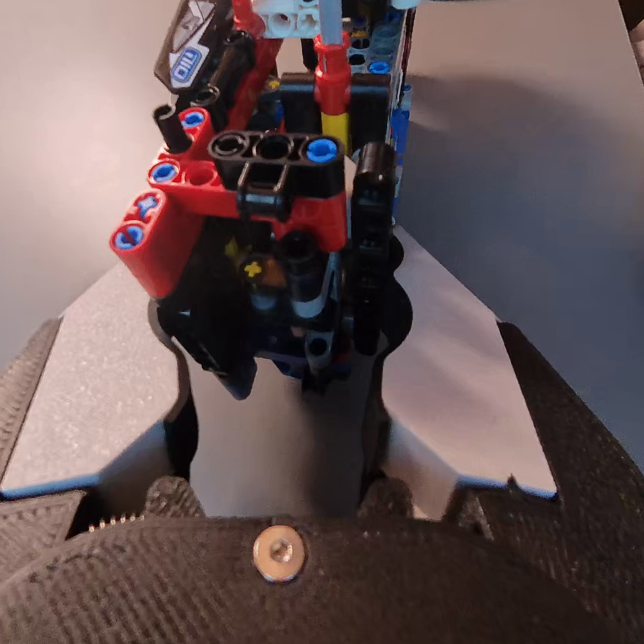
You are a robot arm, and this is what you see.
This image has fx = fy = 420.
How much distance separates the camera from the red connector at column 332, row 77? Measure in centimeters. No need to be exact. 8 centimeters
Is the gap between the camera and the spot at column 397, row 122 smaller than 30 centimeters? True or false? true
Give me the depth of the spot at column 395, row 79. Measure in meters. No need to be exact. 0.10 meters
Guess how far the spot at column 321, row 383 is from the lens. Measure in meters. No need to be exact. 0.13 meters
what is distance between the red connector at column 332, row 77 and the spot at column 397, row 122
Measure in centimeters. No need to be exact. 7 centimeters
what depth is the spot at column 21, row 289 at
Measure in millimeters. 195 millimeters
